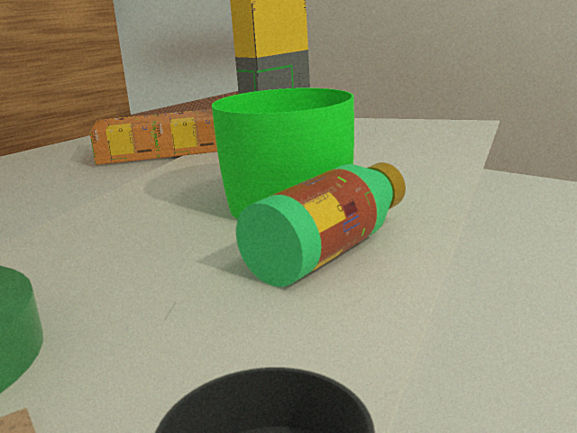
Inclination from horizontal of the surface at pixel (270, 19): 90 degrees
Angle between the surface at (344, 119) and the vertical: 0 degrees
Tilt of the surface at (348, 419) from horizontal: 89 degrees
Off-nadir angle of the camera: 70 degrees
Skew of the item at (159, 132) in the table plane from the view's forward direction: 80 degrees
